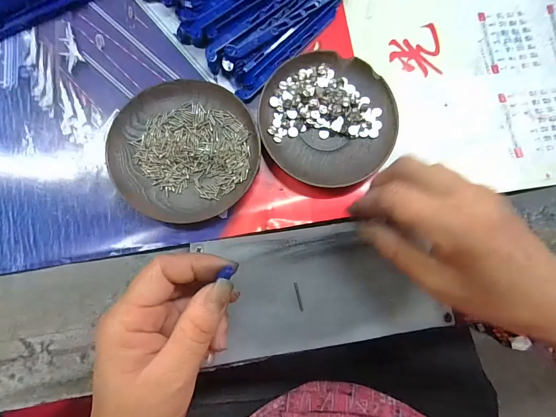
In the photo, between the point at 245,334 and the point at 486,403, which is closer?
the point at 245,334

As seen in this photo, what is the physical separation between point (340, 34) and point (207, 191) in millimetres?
188

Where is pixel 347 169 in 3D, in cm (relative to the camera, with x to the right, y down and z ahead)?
(5.8, -3.3, 26.9)

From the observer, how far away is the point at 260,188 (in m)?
0.27

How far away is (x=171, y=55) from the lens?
0.929ft

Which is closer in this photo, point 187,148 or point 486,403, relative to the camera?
point 187,148

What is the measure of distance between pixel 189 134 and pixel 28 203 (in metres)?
0.14

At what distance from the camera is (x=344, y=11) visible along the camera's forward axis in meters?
0.30

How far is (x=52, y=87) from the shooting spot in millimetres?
273

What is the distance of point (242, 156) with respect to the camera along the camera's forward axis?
26.1 cm

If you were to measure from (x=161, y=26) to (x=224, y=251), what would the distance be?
0.681 ft

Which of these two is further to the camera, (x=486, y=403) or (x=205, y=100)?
(x=486, y=403)

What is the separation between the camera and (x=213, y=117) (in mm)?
269

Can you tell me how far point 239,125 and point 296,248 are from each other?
112mm

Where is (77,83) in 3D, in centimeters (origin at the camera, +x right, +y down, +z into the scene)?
(-17.1, -10.7, 27.5)

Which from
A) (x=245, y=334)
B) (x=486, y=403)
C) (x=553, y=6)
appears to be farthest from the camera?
(x=486, y=403)

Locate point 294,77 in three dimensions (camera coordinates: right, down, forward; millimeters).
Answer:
(14, -112, 273)

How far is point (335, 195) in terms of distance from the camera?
268 mm

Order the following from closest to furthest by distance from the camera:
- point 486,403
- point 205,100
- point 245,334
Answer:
point 245,334 < point 205,100 < point 486,403

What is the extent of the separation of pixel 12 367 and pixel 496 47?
49.1 cm

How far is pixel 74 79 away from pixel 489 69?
37.2cm

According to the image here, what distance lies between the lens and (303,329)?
250 mm

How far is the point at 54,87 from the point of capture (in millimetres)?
273
